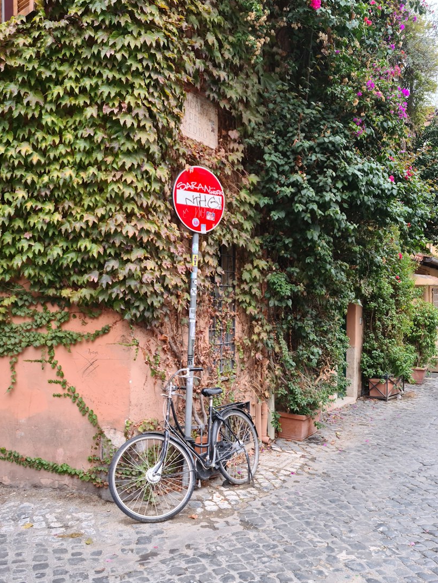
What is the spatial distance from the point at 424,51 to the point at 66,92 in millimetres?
10636

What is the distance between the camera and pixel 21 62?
16.5 ft

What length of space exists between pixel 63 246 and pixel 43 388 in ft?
4.70

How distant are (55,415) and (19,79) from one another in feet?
10.6

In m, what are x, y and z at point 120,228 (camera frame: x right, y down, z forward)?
(-0.89, -0.57, 4.76)

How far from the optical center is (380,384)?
11.4m

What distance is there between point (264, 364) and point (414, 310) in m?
7.65

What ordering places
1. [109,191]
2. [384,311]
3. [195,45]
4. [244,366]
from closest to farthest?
[109,191] → [195,45] → [244,366] → [384,311]

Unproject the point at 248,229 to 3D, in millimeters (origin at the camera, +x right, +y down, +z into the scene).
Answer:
(374, -783, 6686)

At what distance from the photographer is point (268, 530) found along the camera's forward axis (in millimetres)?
4368

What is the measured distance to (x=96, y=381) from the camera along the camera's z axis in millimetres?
4984

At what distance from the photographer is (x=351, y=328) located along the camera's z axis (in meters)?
11.3

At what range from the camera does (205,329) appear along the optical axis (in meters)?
6.07

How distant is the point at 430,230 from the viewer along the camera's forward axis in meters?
17.2

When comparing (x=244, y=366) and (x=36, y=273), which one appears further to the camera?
(x=244, y=366)

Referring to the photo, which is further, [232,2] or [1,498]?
[232,2]

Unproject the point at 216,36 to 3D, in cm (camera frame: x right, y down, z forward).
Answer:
(-3, -293, 615)

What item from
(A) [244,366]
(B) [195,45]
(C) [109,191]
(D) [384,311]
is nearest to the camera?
(C) [109,191]

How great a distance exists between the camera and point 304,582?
11.5 feet

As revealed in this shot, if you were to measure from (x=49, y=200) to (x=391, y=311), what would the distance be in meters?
8.69

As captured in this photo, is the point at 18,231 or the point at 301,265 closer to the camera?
the point at 18,231

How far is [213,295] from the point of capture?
633 cm

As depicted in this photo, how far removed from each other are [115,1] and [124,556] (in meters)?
4.70
